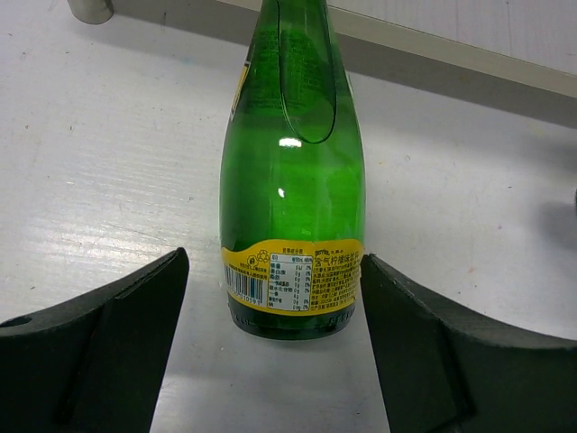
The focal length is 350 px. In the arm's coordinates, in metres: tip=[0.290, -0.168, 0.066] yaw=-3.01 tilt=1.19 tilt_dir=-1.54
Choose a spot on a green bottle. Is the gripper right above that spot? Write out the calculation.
Green bottle: pixel (293, 167)
Spot straight below the gripper: (273, 260)
Error right in the picture ≈ 0.002 m
Error up in the picture ≈ 0.033 m
Picture right, in the arm's axes = (cos(yaw), sin(yaw)) = (cos(-3.01), sin(-3.01)) = (-0.991, -0.131)
Picture up, in the arm's axes = (-sin(yaw), cos(yaw)) = (0.131, -0.991)
Move = error right * picture right + error up * picture up = 0.002 * (-0.991, -0.131) + 0.033 * (0.131, -0.991) = (0.002, -0.033) m
New position = tip + move = (0.290, -0.168) + (0.002, -0.033) = (0.292, -0.201) m
Distance to move = sqrt(0.002^2 + (-0.033)^2) = 0.033 m
Lined up (within 0.02 m)? 0.033 >= 0.02, so no
